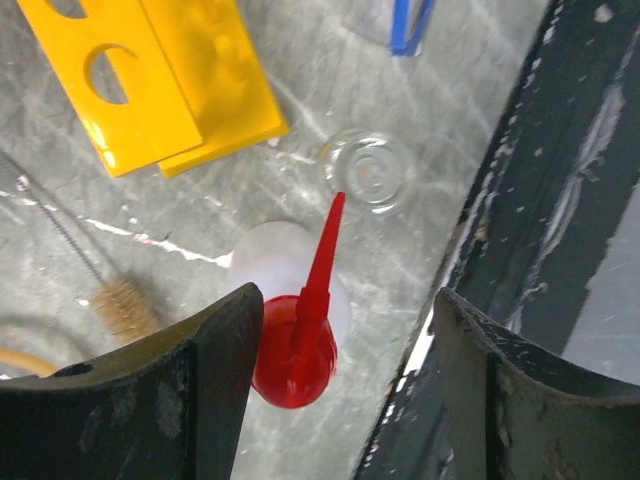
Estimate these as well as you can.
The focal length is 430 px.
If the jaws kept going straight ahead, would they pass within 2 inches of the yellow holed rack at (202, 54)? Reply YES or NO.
NO
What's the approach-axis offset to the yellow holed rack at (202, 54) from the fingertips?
Around 0.145 metres to go.
